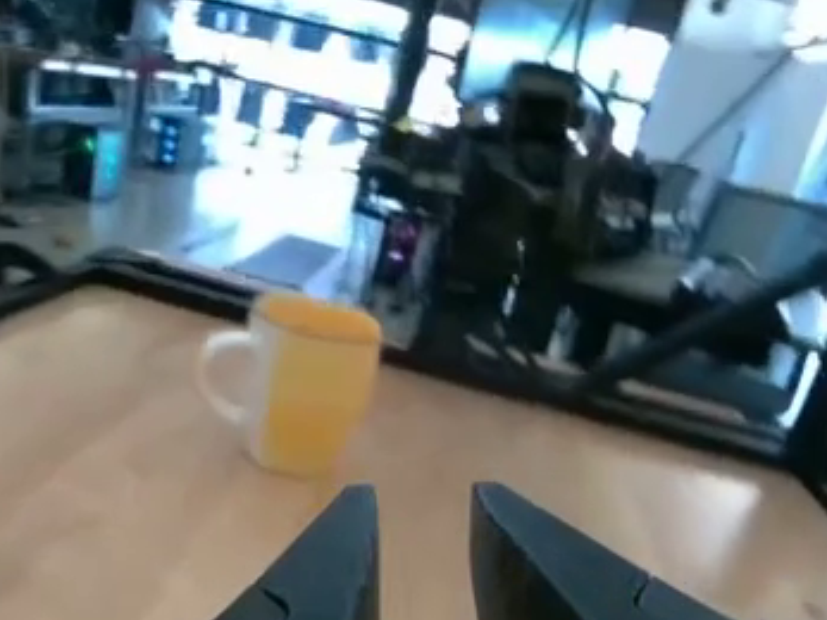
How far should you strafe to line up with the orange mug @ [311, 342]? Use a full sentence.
The sideways correction needed to align the end effector with the orange mug @ [311, 342] is 1.3 inches left.
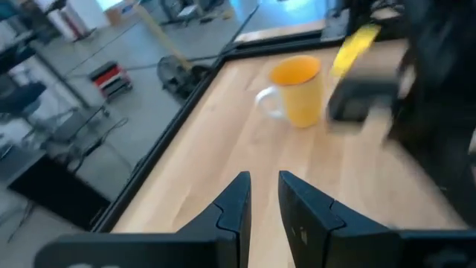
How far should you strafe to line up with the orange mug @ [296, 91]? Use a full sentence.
The sideways correction needed to align the end effector with the orange mug @ [296, 91] is 2.9 inches right.
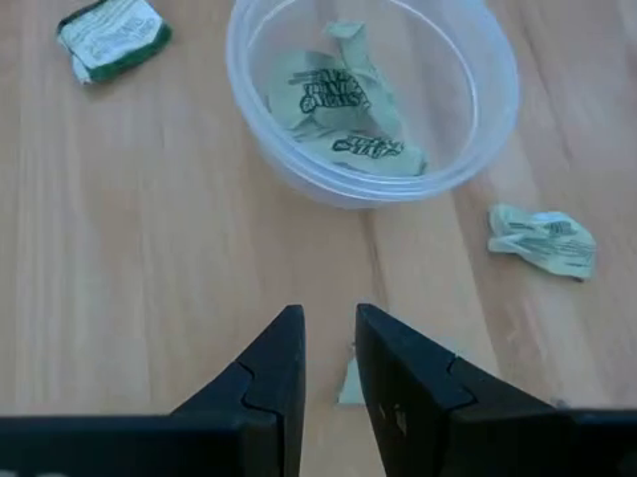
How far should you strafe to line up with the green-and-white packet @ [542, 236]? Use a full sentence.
The sideways correction needed to align the end effector with the green-and-white packet @ [542, 236] is 4.0 inches right.
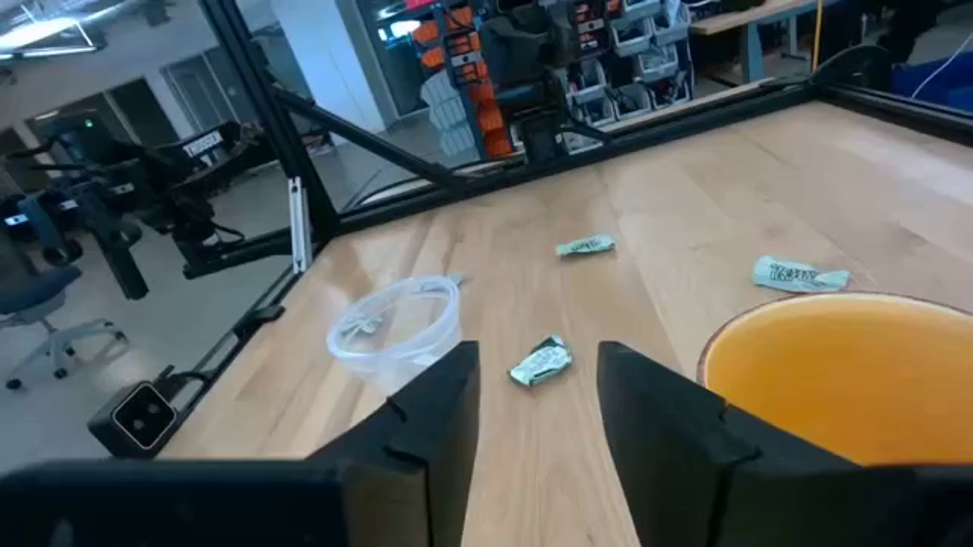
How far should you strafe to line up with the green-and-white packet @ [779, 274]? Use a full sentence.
The sideways correction needed to align the end effector with the green-and-white packet @ [779, 274] is 7.7 inches right.
